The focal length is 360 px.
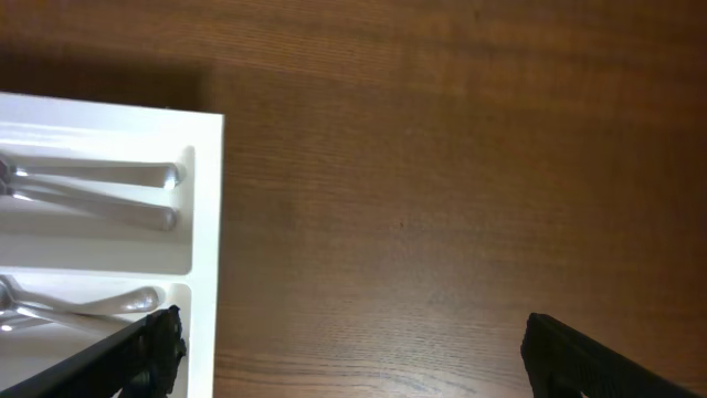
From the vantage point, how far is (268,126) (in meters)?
0.301

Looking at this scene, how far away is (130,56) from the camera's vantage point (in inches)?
11.25

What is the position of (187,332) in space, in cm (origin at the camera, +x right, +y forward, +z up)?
(-13.8, 30.2, -11.4)

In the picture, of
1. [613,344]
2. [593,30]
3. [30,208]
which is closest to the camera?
[30,208]

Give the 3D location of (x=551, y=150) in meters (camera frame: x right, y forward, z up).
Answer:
(0.183, 0.324, 0.042)

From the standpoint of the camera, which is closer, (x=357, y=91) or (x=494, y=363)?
(x=357, y=91)

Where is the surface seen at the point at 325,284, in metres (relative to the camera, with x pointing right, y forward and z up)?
(-0.022, 0.317, -0.077)

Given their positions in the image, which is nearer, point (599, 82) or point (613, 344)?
point (599, 82)

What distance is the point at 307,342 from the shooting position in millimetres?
321

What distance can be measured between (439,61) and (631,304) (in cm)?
29.9

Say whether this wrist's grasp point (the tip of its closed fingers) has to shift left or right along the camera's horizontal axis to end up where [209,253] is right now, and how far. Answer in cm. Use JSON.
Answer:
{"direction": "left", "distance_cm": 10.2}

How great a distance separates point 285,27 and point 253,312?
0.244m

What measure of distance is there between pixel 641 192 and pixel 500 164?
14.3cm

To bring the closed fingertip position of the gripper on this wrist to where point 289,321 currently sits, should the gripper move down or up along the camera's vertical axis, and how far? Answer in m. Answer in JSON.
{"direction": "down", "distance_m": 0.075}

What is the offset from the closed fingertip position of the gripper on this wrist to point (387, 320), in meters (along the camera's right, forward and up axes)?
(0.034, 0.231, -0.076)

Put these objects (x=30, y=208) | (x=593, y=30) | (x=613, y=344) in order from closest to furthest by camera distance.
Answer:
(x=30, y=208)
(x=593, y=30)
(x=613, y=344)

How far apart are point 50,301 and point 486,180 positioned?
0.388 m

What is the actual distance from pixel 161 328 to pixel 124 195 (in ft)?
0.837

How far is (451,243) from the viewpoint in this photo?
32.4 cm

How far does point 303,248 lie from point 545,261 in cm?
22.5

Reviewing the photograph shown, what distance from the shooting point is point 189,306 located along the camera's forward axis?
307mm

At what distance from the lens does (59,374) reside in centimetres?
6.0

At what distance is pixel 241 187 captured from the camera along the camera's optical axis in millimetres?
303

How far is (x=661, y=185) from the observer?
13.26 inches

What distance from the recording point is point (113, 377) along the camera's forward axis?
6.9 centimetres

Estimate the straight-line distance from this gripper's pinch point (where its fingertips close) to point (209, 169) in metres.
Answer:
0.194

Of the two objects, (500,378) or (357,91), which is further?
(500,378)
